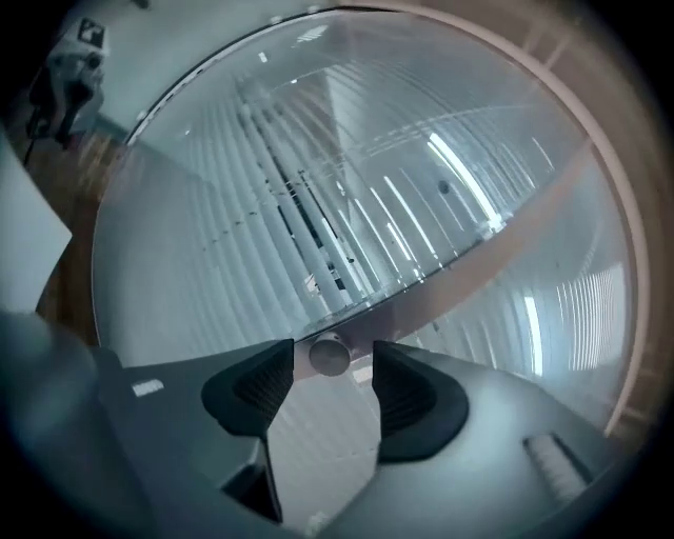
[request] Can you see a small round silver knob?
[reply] Yes.
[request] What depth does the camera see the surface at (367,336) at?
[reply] 108 millimetres.
